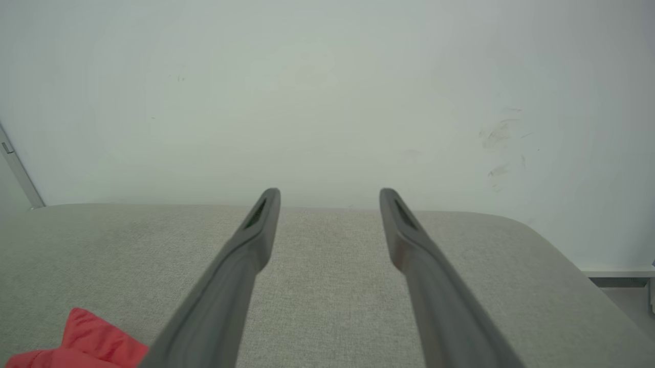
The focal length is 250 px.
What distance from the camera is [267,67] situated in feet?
1.815

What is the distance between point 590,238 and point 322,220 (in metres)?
0.725

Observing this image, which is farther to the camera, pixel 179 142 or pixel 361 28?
pixel 179 142

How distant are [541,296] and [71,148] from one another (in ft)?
3.616

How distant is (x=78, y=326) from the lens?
20.8cm

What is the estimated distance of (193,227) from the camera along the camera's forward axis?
1.410 feet

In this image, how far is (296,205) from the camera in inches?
26.52

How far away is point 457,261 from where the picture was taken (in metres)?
0.336

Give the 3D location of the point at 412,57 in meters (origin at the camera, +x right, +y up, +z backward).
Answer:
(0.179, 0.260, -0.516)

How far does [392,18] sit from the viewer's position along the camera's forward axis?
49.4cm

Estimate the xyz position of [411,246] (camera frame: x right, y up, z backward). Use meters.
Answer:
(0.027, -0.020, -0.079)

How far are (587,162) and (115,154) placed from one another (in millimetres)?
1205

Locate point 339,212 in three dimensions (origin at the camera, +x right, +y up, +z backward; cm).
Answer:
(2.6, -5.8, -47.7)

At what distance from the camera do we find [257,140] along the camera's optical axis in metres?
0.619

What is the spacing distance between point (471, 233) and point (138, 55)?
0.795 meters

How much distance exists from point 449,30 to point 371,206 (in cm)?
42.3

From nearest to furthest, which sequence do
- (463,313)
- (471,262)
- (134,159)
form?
(463,313), (471,262), (134,159)

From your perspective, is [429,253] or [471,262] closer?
[429,253]

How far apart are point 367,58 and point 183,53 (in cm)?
41.4

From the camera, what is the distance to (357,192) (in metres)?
0.643

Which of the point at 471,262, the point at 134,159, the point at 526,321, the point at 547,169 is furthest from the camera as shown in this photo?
the point at 134,159

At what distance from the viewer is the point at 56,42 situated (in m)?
0.581

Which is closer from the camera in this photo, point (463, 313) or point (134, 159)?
point (463, 313)
